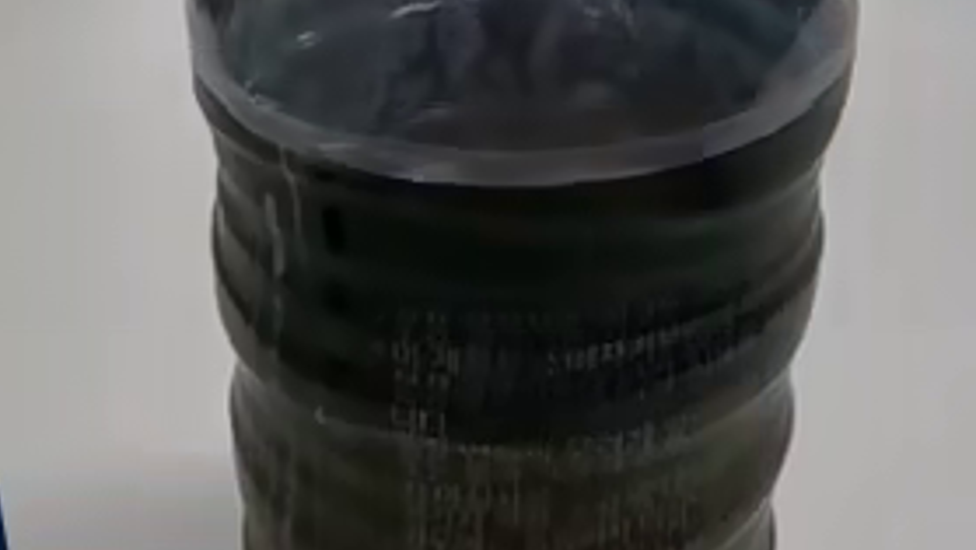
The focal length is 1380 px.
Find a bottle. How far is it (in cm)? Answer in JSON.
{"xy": [526, 61], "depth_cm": 11.5}
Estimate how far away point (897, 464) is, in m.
0.247
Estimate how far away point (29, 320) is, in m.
0.285
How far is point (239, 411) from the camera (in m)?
0.154
